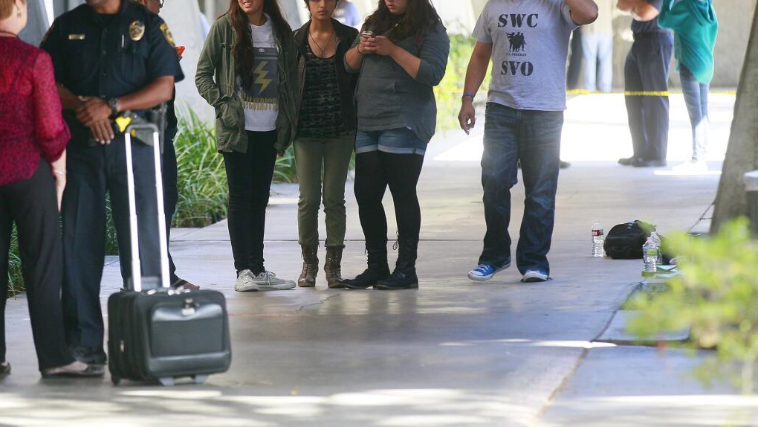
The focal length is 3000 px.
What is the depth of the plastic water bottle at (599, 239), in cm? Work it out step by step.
Endpoints: (598, 221), (598, 257)
True size: about 23.7 cm
Size in pixels = 257 - 221 = 36 px
Depth = focal length * true size / size in pixels = 3000 * 23.7 / 36 = 1975.0 cm
